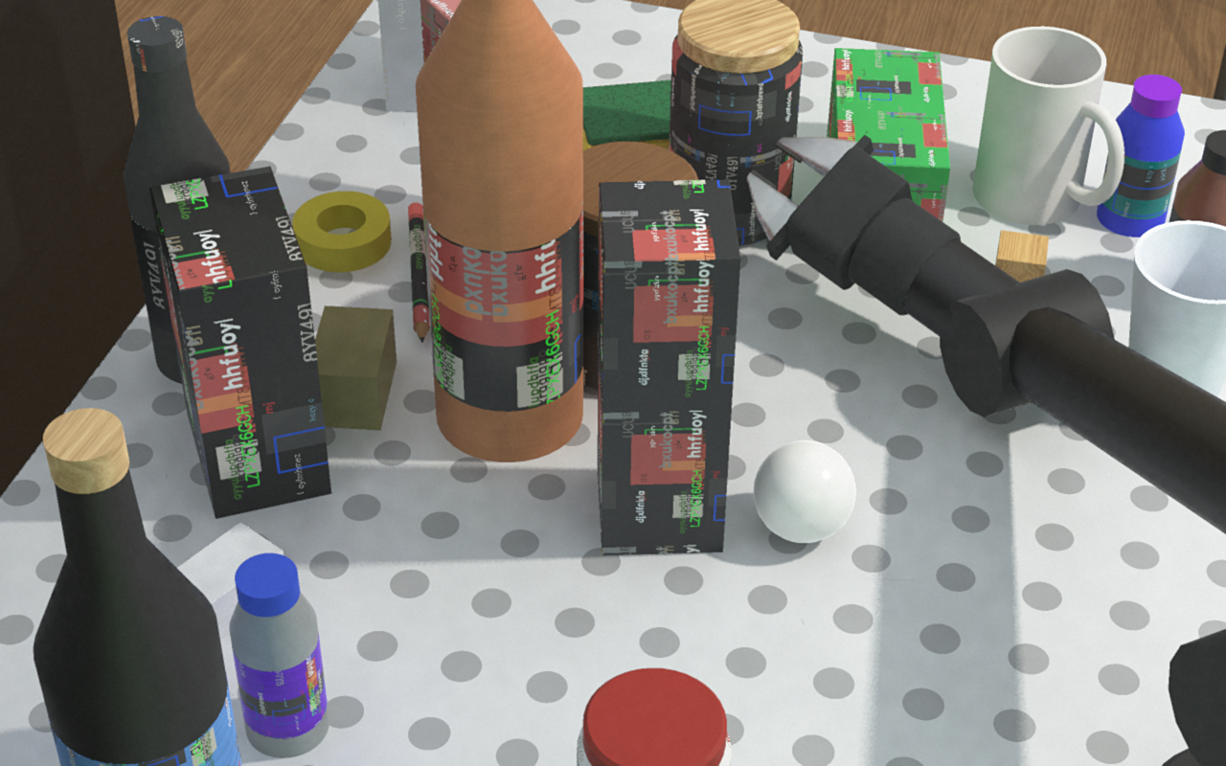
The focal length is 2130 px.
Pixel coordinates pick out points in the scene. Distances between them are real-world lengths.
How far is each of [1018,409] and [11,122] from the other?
843 millimetres

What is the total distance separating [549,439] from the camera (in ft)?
4.067

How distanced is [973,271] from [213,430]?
446 millimetres

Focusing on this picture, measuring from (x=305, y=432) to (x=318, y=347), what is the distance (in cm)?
8.6

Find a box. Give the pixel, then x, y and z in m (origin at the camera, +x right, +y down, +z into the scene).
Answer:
(665, 364), at (0.027, -0.010, 1.094)

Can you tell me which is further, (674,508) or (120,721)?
(674,508)

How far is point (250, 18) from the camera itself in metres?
3.184

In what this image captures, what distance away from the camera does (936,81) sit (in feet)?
4.615

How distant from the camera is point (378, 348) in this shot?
1254mm

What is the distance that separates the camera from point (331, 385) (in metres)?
1.241

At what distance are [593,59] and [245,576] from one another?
0.658 metres

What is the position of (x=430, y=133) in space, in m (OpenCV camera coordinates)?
(-0.095, -0.130, 1.110)

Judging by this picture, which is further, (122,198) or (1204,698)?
(122,198)

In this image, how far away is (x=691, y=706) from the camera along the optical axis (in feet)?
3.070

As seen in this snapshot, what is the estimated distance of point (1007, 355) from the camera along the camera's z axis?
1206 millimetres

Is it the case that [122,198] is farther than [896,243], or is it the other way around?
[122,198]

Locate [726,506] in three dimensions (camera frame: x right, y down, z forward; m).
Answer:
(0.065, 0.071, 1.215)

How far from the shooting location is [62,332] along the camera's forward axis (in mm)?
1823

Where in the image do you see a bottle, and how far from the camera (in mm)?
(1146, 158), 1368 mm
